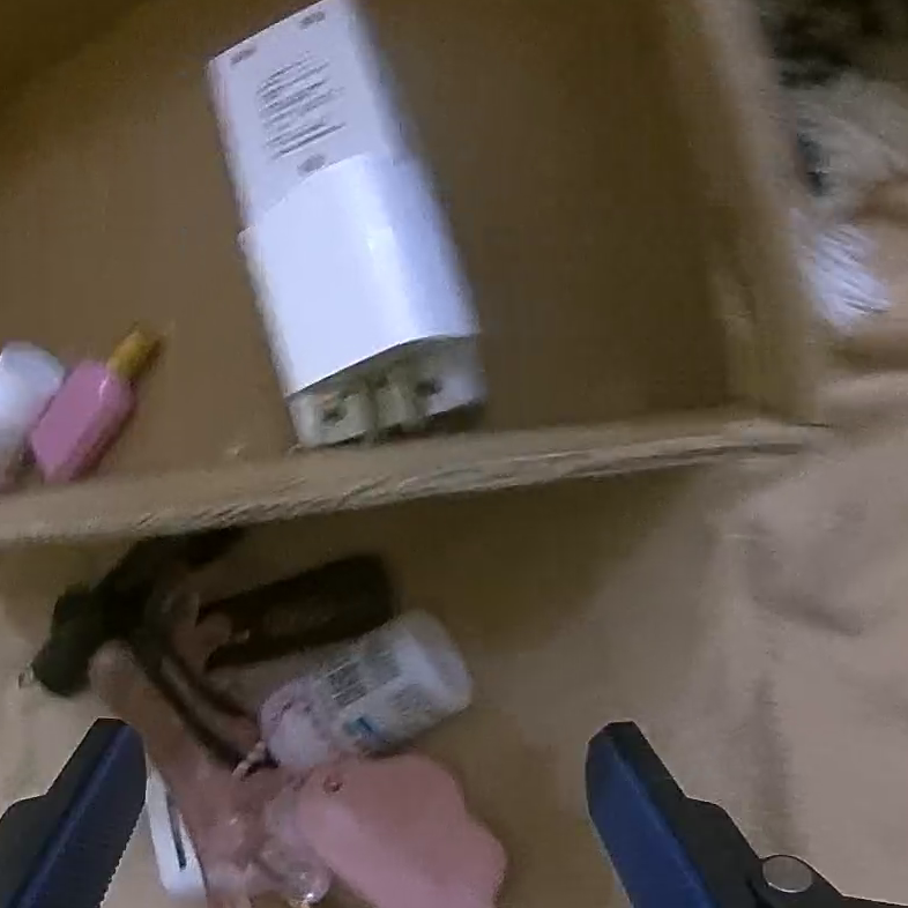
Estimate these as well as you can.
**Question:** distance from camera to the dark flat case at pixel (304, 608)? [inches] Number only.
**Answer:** 7.3

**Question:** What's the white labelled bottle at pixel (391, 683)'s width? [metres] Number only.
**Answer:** 0.026

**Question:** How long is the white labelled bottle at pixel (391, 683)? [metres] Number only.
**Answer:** 0.056

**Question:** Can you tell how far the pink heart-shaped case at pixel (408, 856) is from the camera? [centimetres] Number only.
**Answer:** 14.9

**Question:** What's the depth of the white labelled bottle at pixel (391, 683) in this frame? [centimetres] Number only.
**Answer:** 15.7

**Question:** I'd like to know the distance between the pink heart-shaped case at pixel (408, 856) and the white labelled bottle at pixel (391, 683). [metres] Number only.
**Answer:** 0.040

